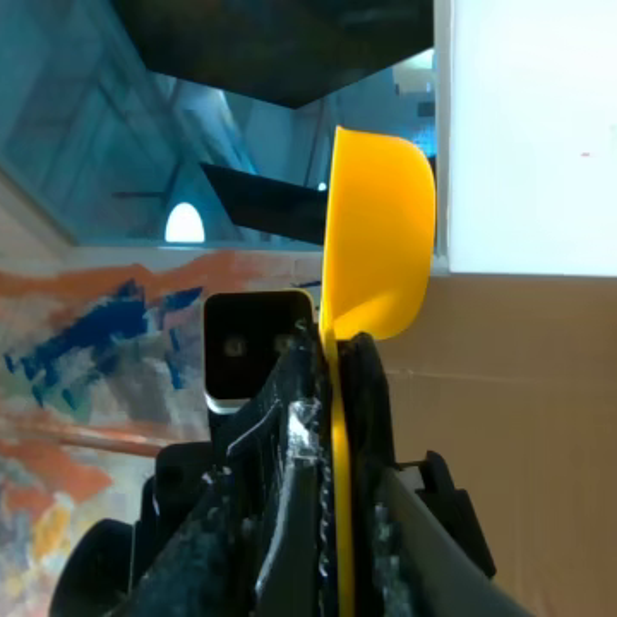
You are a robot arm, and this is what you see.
- estimated depth of the yellow scoop: 11.3 centimetres.
- gripper aim correction toward the yellow scoop: Right by 1.9 centimetres, up by 3.7 centimetres.
